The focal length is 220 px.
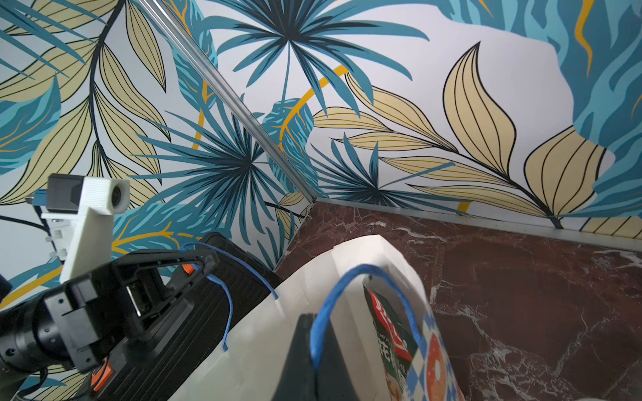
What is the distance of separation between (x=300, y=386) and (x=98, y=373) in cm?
58.0

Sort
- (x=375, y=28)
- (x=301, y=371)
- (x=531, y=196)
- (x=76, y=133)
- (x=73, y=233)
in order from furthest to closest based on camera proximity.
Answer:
1. (x=76, y=133)
2. (x=531, y=196)
3. (x=375, y=28)
4. (x=73, y=233)
5. (x=301, y=371)

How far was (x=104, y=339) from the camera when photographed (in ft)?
0.572

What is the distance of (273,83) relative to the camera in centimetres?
53.6

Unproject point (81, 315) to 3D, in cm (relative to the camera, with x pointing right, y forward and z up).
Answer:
(-17.0, 16.4, -8.1)

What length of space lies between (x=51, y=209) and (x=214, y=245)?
1.034ft

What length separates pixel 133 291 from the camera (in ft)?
0.634

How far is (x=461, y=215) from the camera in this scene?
527 millimetres

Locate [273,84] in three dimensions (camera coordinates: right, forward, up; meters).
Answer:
(-0.099, 0.538, 0.251)

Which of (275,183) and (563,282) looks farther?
(275,183)

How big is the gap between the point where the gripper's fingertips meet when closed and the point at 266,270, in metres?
0.522

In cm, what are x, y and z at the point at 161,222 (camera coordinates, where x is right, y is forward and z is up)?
(-38.9, 57.0, -6.0)

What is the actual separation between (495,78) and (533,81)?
4.0 cm

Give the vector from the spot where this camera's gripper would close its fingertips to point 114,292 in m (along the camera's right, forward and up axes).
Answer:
(-0.167, 0.092, -0.023)

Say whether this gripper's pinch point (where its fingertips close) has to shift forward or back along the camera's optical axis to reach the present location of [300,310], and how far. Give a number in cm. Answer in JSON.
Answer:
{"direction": "forward", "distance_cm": 15.7}

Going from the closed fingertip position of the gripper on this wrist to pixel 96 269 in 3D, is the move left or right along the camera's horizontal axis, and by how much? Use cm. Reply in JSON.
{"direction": "left", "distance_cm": 17.0}

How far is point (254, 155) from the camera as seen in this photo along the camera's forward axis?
73.4cm

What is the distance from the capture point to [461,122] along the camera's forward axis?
1.218ft

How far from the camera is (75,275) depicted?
0.185 meters

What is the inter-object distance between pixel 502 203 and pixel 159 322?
0.572 m

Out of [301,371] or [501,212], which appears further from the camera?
[501,212]

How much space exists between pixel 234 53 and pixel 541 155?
24.34 inches

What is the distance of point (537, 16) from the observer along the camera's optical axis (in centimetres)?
24.3

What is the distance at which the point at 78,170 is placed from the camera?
1.519ft

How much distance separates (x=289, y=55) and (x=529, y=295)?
0.587 m

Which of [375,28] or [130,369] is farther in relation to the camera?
[130,369]

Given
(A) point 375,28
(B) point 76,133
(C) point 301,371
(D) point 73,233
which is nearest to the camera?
(C) point 301,371
